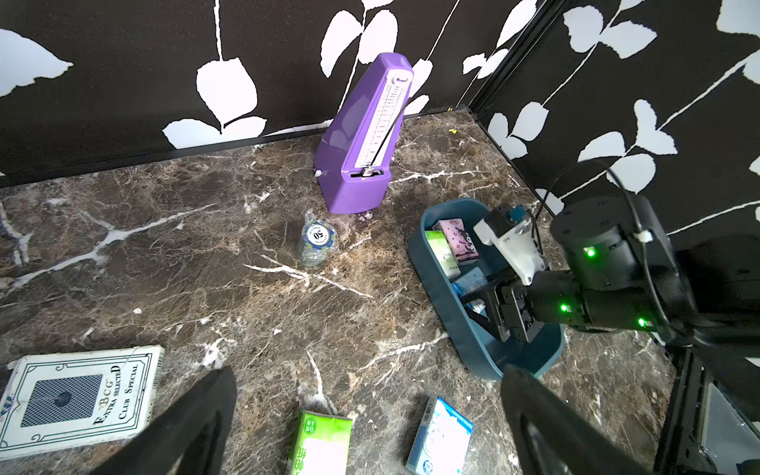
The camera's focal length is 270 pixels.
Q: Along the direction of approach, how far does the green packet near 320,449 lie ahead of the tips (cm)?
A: 7.3 centimeters more.
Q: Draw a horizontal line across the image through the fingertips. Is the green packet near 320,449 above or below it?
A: The green packet near 320,449 appears below the fingertips in the image.
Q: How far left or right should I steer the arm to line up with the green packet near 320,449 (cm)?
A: Estimate: 4.9 centimeters left.
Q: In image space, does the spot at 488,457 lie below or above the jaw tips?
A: In the image, the spot at 488,457 is below the jaw tips.
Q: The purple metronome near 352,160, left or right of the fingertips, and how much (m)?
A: My estimate is 0.028 meters left.
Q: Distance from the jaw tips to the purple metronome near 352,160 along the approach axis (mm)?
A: Estimated 296 millimeters.
